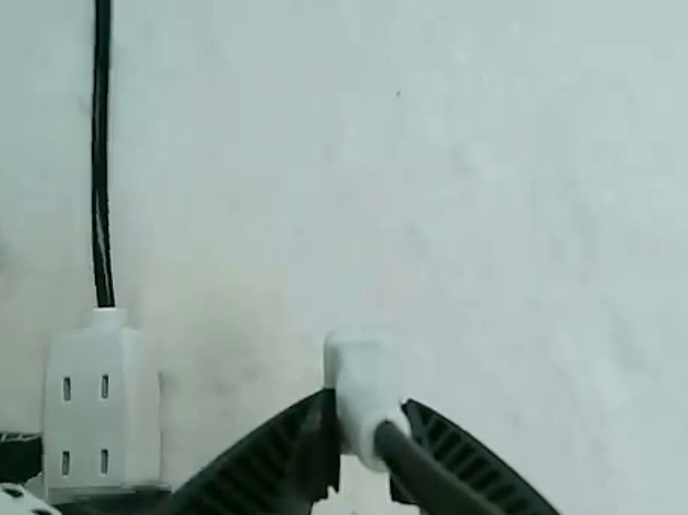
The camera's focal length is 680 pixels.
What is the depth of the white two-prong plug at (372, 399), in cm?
13.4
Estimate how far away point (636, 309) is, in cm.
20.9
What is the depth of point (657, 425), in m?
0.203
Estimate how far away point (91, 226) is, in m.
0.235
